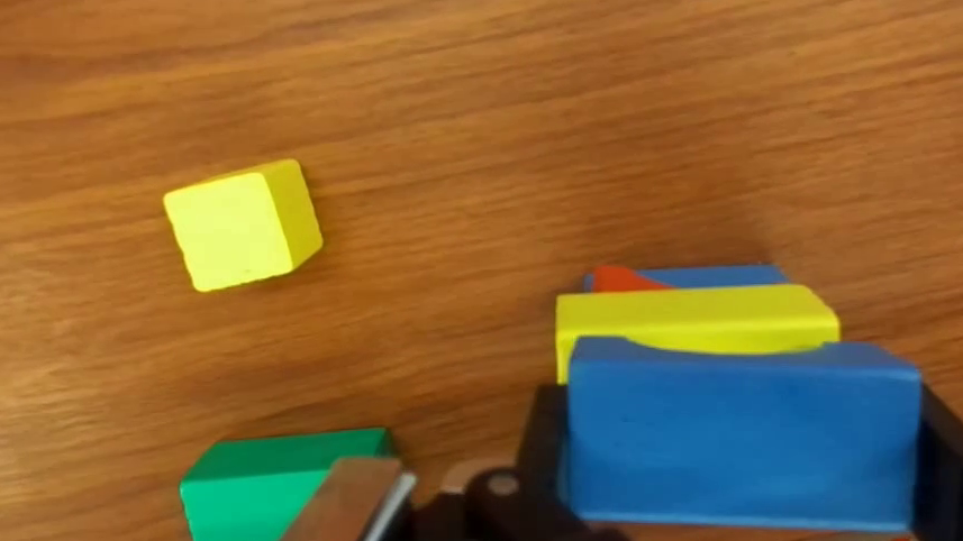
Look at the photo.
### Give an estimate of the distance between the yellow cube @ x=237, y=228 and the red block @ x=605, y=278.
102 mm

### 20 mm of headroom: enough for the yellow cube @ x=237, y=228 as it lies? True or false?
False

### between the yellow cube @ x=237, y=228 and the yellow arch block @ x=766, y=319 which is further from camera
The yellow cube

